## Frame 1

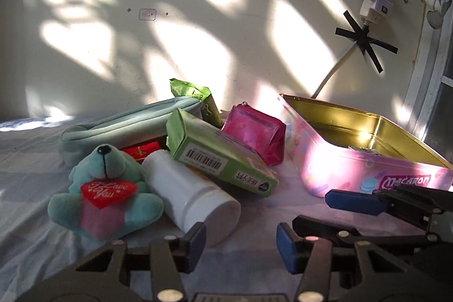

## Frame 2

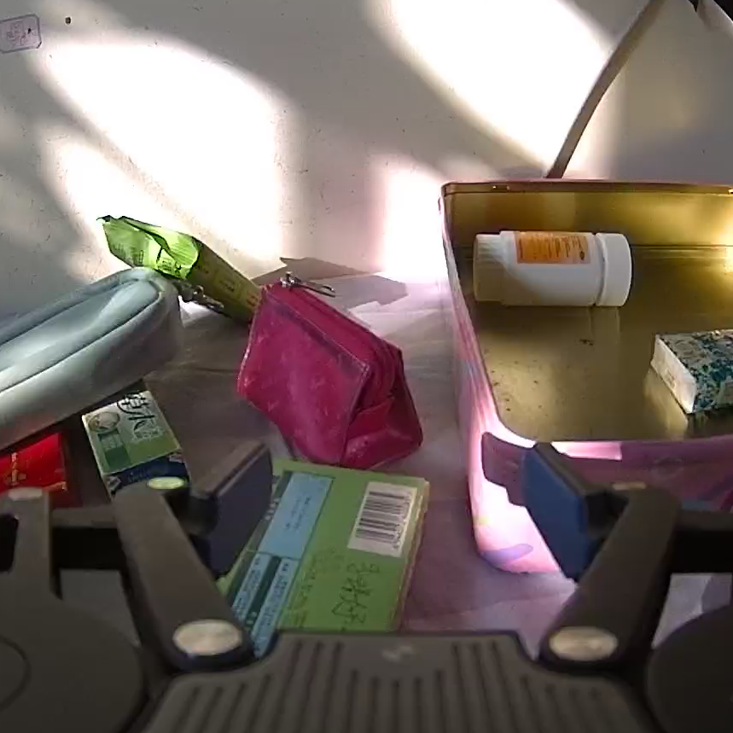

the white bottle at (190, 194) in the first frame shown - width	4.8 cm
